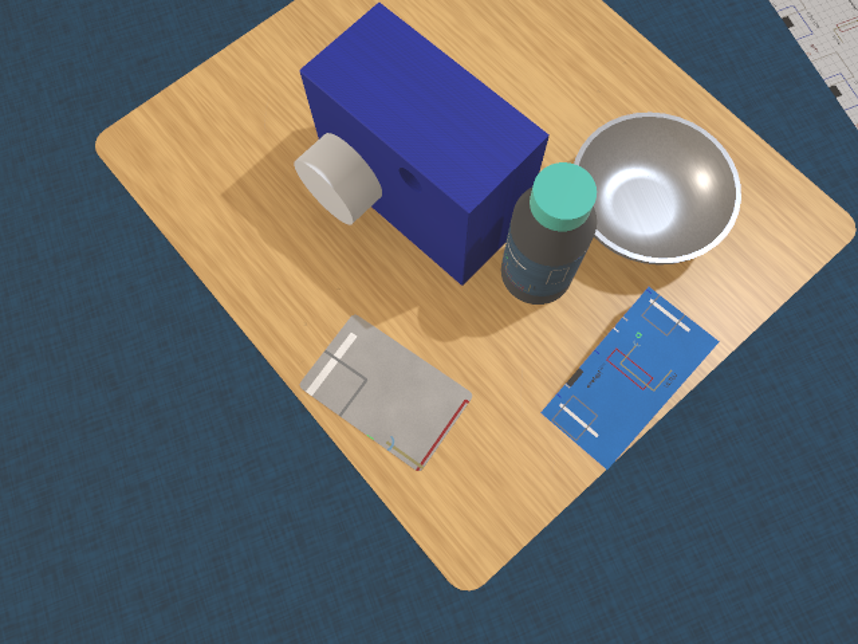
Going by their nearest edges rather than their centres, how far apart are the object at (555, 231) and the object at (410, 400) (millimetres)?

about 63 mm

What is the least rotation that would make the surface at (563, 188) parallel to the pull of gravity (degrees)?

about 90°

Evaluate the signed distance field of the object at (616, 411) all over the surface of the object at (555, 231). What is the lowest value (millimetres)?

about 35 mm

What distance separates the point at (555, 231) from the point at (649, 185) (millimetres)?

about 131 mm

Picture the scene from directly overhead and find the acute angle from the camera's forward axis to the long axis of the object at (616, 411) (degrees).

about 44°

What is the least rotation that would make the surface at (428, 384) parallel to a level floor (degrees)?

about 0°

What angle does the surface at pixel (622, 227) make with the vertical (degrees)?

about 89°

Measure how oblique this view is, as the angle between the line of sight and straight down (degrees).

about 18°

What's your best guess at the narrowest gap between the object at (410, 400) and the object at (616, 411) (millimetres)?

about 40 mm

